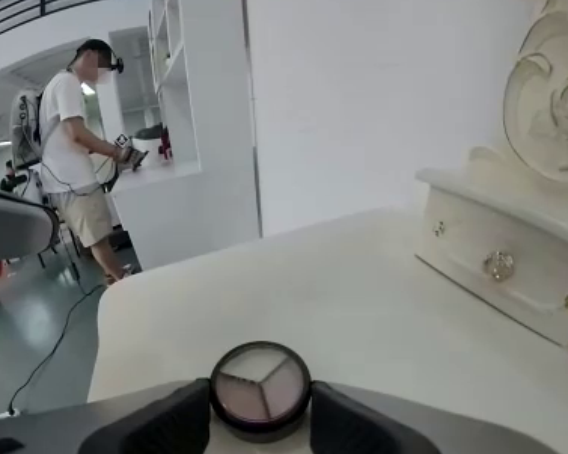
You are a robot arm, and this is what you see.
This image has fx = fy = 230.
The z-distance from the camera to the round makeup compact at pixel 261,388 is 8.6 cm.
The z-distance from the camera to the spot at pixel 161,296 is 17.7 cm.
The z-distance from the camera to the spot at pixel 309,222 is 72.4 cm.
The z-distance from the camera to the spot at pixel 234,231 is 104.8 cm.
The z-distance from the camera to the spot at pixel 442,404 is 8.8 cm.
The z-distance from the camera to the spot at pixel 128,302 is 16.9 cm.
